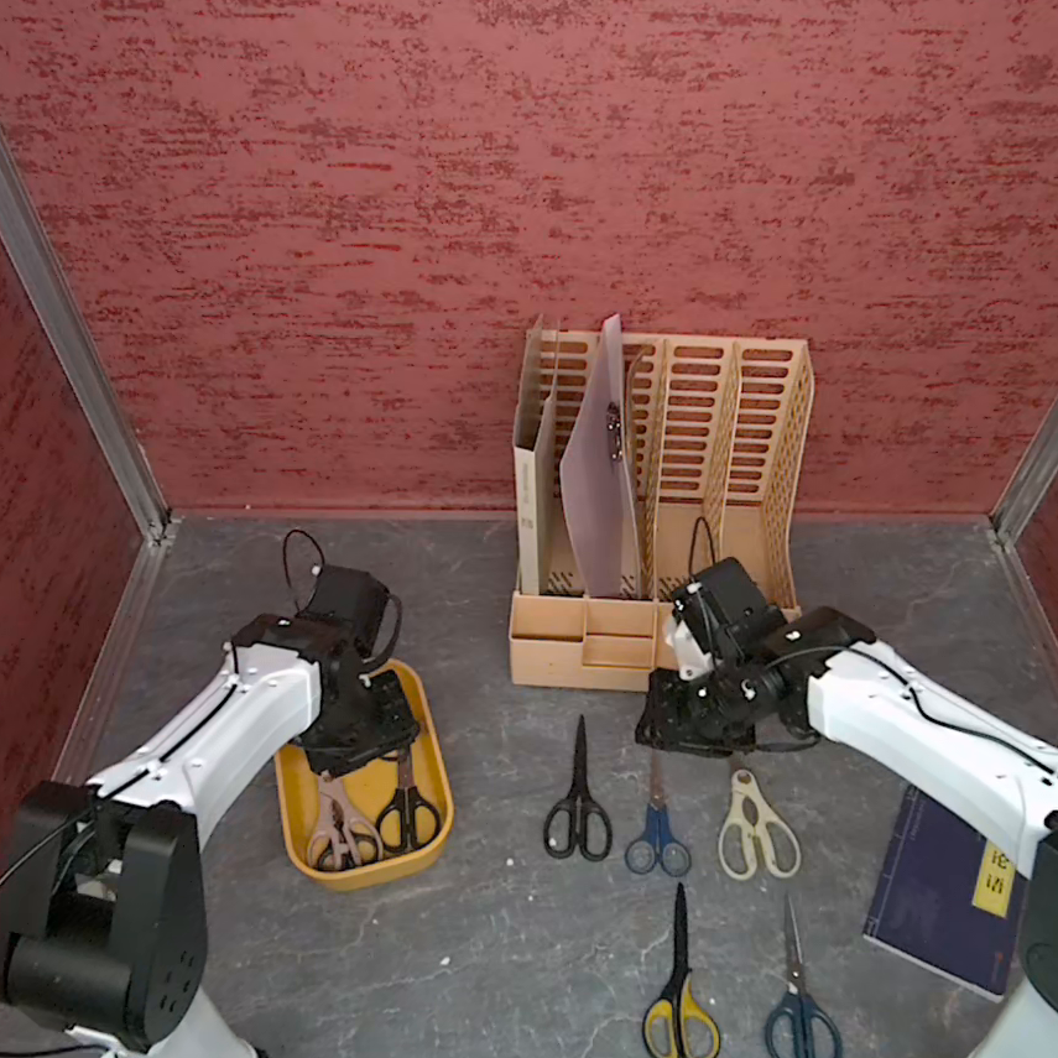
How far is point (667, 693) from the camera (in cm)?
78.8
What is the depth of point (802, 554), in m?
1.200
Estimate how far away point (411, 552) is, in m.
1.202
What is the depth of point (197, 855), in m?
0.480
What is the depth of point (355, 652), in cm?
69.5
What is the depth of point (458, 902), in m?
0.898
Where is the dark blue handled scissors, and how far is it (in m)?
(798, 1033), 0.814 m
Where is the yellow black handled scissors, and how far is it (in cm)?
(678, 1030), 81.4 cm
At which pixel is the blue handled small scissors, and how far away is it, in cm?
(658, 843), 93.3 cm
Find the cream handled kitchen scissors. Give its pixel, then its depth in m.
(755, 832), 0.933 m
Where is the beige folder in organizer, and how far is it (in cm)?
(531, 545), 96.2 cm
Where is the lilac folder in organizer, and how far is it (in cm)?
(606, 547), 109.9 cm
